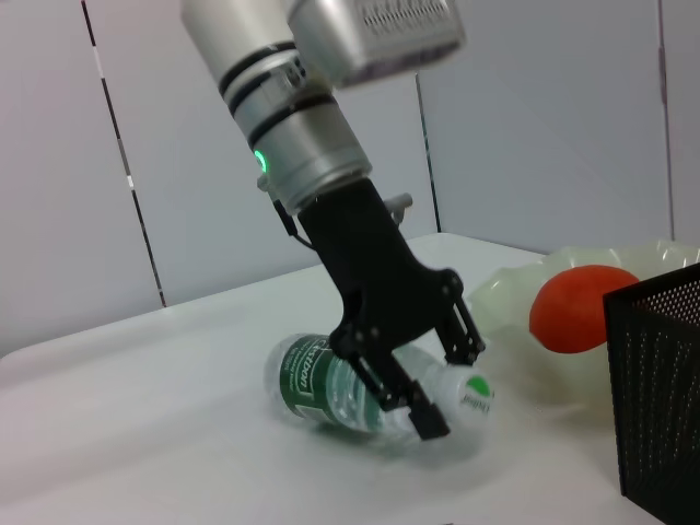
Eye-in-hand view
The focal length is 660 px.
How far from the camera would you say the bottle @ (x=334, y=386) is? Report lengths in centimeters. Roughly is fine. Around 41 cm
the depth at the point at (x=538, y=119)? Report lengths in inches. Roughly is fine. Around 29 in
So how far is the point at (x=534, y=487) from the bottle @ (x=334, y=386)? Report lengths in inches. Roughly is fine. Around 5 in
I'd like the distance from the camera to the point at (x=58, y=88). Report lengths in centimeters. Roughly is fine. Around 78 cm
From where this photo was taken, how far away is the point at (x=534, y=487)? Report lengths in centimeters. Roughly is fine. Around 36 cm
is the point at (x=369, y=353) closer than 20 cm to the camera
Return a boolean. False
